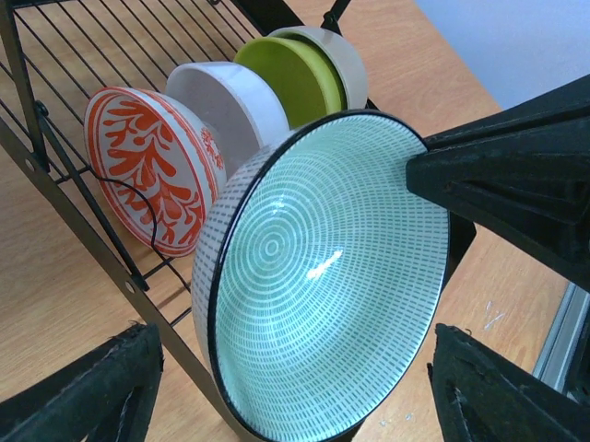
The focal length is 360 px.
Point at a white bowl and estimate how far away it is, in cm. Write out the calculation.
Location: (345, 57)
Edge pixels: (296, 27), (367, 93)
Size in the image = √((367 − 296)² + (93 − 27)²) = 97 px
Real size ≈ 8.0 cm
Depth = focal length × real size ÷ size in the image = 360 × 8.0 ÷ 97 = 29.7 cm
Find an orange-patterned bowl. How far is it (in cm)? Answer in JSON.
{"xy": [148, 143], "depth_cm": 27.0}
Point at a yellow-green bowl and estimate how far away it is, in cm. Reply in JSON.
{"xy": [306, 83], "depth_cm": 27.7}
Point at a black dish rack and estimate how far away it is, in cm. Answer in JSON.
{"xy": [146, 37], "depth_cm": 36.1}
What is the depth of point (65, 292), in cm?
24.5
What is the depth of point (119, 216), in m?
0.272
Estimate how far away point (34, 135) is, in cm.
19.4
